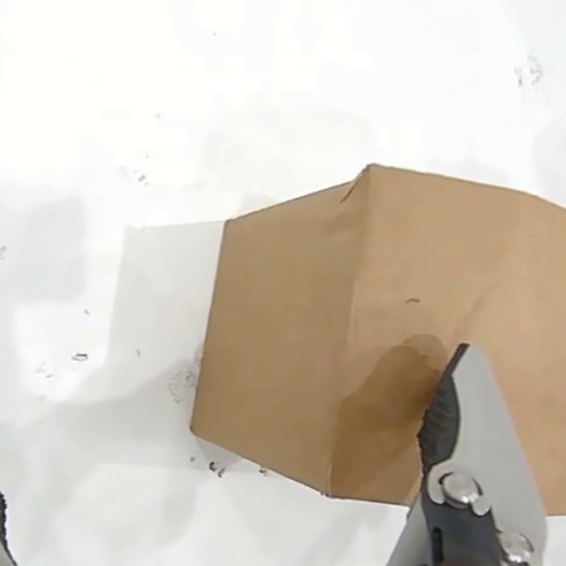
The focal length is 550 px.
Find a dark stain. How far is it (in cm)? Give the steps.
Location: (387, 394)
Endpoints: (366, 495), (404, 343)
Size in pixels = sqrt((404 - 366)^2 + (495 - 343)^2) = 157 px
Actual size ≈ 4.0 cm
Distance = focal length * actual size / size in pixels = 550 * 4.0 / 157 = 14.0 cm
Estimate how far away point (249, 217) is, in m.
0.188
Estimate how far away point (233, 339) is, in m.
0.182
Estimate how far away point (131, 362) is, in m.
0.186
